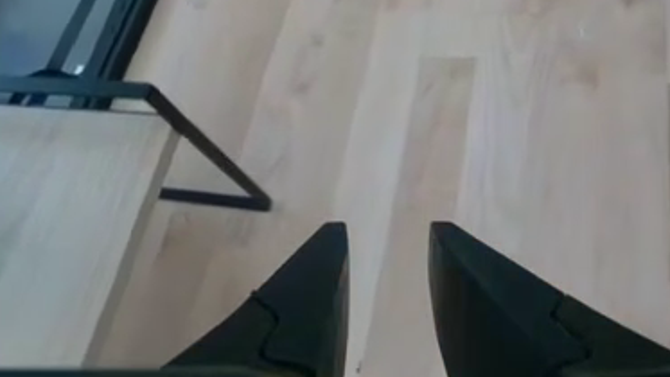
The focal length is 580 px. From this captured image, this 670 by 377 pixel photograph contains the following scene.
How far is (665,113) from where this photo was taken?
1.349 feet

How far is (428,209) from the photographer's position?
17.02 inches

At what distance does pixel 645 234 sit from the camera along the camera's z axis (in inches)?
15.05

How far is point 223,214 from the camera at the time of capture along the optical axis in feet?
1.58

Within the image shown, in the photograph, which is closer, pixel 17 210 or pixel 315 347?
pixel 315 347

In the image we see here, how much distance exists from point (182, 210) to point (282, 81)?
0.14 metres

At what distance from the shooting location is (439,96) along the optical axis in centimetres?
47.0

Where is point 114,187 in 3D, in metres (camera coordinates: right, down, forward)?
(-0.127, -0.001, 0.335)

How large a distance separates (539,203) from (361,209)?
12.9 centimetres

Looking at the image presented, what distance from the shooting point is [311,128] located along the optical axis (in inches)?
19.39

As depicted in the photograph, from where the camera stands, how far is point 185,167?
513 mm

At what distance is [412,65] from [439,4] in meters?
0.07

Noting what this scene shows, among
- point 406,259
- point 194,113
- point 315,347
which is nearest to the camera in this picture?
point 315,347

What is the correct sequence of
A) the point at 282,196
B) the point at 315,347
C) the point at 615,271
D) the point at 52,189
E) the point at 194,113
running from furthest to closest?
the point at 194,113 > the point at 282,196 > the point at 615,271 > the point at 52,189 > the point at 315,347

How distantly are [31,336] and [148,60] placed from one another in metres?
0.35

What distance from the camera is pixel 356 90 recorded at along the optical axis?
19.52 inches

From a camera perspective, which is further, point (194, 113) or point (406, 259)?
point (194, 113)

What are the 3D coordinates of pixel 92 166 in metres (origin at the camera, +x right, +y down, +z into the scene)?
(-0.145, -0.014, 0.347)

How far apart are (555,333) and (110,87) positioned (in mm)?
309

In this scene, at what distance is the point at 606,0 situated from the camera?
0.46 meters

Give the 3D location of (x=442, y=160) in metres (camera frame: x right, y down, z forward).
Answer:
(0.083, -0.022, 0.445)

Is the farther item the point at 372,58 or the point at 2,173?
the point at 372,58

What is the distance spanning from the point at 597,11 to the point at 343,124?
22.6 cm
